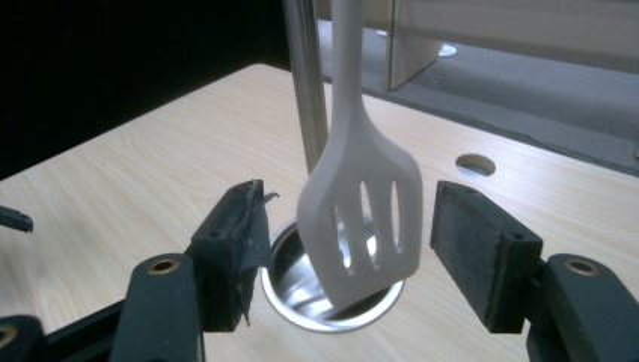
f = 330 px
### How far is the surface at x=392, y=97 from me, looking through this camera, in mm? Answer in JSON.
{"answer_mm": 1822}

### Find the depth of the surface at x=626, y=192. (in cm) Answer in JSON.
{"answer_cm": 37.0}

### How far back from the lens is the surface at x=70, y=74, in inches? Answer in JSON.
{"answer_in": 24.7}

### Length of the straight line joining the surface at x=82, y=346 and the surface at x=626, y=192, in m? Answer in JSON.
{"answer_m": 0.501}

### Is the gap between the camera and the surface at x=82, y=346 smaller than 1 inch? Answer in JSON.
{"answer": false}

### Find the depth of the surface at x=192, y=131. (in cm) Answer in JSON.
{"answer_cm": 54.9}

